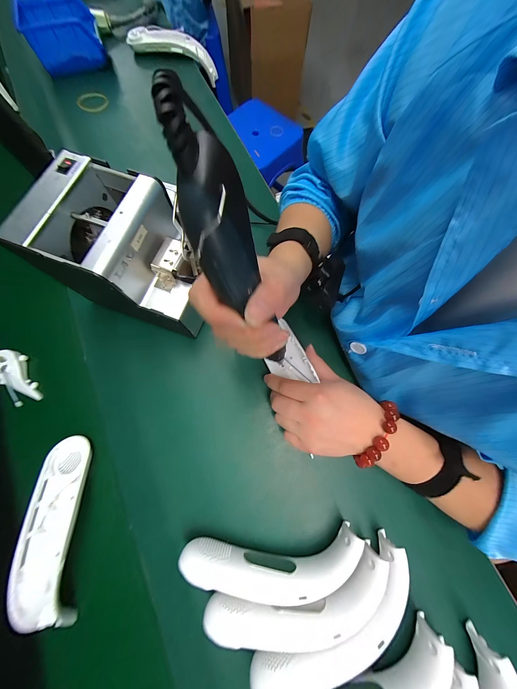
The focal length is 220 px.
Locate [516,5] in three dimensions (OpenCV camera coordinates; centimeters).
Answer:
(13.9, -18.2, 12.0)

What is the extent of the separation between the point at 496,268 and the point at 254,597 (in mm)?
361

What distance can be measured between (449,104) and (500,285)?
131 mm

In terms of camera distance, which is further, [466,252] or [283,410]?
[283,410]

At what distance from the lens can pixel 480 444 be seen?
188 mm

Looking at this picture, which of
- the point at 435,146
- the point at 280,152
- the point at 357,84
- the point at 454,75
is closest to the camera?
the point at 454,75

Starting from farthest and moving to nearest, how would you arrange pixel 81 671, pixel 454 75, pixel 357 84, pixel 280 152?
pixel 280 152
pixel 81 671
pixel 357 84
pixel 454 75

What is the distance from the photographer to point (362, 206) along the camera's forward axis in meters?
0.238

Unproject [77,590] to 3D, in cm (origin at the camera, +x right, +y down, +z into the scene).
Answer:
(-22.2, 30.2, 27.4)

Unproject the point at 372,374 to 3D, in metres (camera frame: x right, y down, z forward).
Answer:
(0.142, 0.037, 0.279)

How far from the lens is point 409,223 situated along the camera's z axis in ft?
0.615

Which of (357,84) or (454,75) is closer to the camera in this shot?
(454,75)

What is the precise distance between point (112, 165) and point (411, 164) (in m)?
0.622

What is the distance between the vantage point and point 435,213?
16.9 centimetres

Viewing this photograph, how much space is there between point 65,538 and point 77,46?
85.7 cm

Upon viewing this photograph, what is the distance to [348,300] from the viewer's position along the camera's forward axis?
1.143ft

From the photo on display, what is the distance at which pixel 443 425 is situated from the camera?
8.55 inches

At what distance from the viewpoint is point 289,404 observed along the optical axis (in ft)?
0.839

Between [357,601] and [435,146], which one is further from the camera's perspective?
[357,601]

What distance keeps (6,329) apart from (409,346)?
21.71 inches

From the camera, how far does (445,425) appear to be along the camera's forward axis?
215mm

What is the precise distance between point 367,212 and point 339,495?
1.175 feet

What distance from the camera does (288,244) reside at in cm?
25.4
